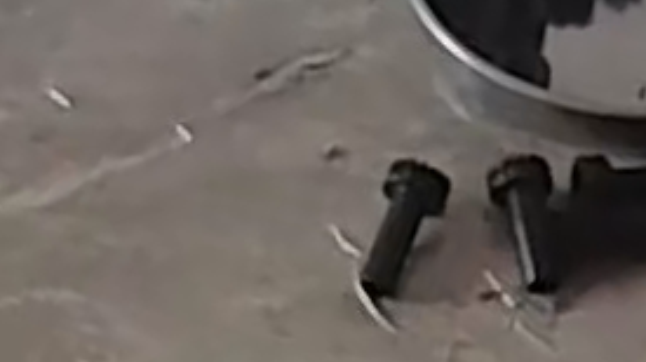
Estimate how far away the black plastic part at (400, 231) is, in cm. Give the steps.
Edges: (419, 160), (378, 304)
True size ≈ 4.0 cm
Size in pixels = √((419 − 378)² + (304 − 160)²) = 150 px
Focal length ≈ 1610 px
Depth = focal length × true size / size in pixels = 1610 × 4.0 / 150 = 42.9 cm
